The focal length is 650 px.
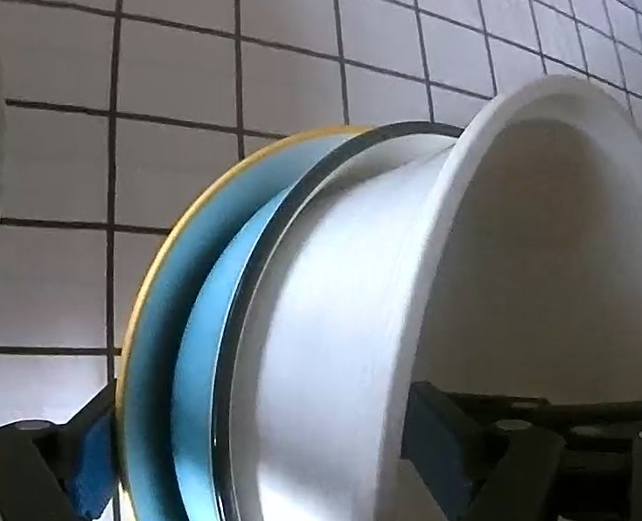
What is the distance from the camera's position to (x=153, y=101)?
210mm

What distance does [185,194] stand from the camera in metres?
0.211

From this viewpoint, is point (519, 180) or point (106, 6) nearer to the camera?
point (519, 180)

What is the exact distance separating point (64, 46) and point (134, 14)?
3.0 cm

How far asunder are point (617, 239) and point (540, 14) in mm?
240

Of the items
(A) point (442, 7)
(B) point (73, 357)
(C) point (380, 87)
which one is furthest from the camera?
(A) point (442, 7)

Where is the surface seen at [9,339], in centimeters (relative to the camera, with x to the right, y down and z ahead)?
(-9.0, 2.4, 17.2)

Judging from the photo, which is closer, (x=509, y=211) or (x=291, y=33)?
(x=509, y=211)

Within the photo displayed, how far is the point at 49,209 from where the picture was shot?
18.5 centimetres

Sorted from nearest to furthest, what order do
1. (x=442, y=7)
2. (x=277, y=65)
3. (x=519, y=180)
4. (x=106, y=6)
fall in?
(x=519, y=180), (x=106, y=6), (x=277, y=65), (x=442, y=7)

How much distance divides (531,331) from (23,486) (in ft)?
0.471

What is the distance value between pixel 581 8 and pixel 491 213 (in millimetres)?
296

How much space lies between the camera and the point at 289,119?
0.239m

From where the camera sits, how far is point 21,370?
17.2 cm

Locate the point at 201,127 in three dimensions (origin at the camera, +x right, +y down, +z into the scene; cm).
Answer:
(-4.1, -4.6, 21.9)

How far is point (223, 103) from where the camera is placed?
0.739 ft

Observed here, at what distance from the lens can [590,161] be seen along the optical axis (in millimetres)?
150

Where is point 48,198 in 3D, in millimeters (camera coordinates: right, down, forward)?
(-83, -19, 185)

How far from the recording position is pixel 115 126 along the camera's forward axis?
7.91 inches

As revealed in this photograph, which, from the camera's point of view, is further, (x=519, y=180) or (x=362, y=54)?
(x=362, y=54)

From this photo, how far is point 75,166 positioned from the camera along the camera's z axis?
0.628 ft

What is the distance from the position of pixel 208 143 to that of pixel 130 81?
0.113 ft

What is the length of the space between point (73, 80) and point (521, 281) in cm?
15.2
